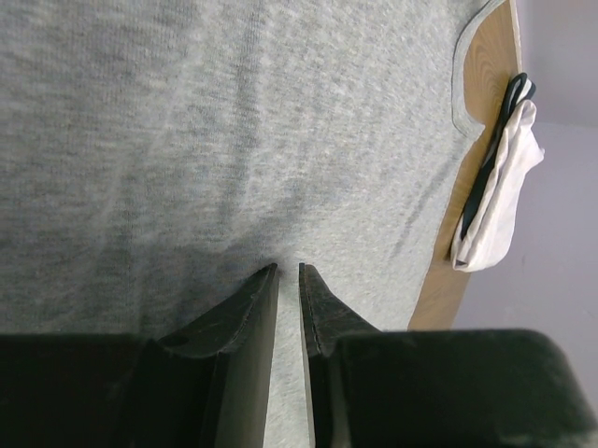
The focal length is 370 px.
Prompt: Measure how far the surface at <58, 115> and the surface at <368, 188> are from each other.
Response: 15.4 centimetres

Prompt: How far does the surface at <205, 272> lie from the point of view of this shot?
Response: 12.3 centimetres

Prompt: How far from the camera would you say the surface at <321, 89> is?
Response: 14.1 centimetres

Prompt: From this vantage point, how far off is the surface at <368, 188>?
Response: 20.1 centimetres

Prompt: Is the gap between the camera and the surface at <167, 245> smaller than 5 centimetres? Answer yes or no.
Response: No

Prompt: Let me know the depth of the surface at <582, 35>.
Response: 38.0 centimetres

